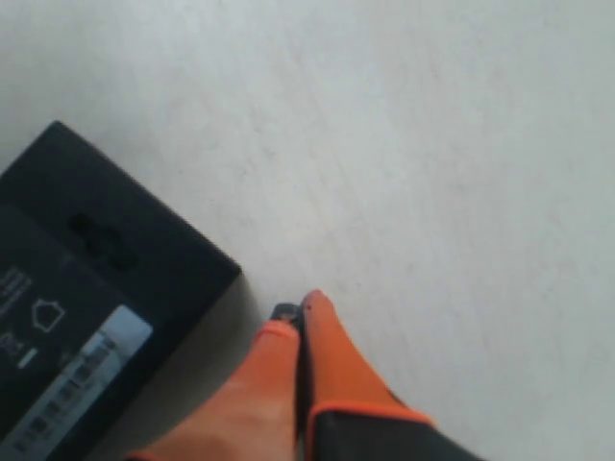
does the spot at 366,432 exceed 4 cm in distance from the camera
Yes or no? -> Yes.
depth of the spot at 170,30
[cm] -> The camera sees the spot at 170,30 at a depth of 12.7 cm.
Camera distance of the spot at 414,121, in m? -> The distance between the lens and the spot at 414,121 is 0.134 m.
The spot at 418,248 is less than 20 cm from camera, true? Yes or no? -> Yes.
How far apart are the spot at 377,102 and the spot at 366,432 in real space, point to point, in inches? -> The spot at 377,102 and the spot at 366,432 are 3.6 in apart.
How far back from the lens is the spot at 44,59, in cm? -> From where the picture was taken, the spot at 44,59 is about 12.2 cm away.
